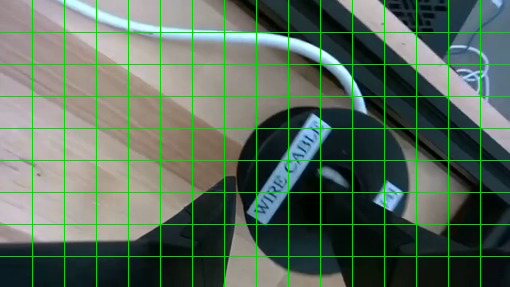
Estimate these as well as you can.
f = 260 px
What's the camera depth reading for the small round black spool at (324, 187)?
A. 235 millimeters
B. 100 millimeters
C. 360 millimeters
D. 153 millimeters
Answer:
B
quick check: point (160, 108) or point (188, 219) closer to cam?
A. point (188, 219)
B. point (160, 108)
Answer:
A
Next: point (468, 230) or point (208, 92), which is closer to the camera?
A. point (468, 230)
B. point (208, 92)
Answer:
B
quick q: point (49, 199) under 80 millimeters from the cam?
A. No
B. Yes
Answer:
A
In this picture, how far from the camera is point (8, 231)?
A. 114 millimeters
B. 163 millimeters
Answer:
A
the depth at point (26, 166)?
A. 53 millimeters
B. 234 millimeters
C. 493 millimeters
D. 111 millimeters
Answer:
D
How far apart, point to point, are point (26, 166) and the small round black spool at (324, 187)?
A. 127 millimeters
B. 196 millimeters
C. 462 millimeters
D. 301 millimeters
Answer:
A
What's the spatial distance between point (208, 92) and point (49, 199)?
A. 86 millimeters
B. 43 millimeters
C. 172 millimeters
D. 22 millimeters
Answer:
A
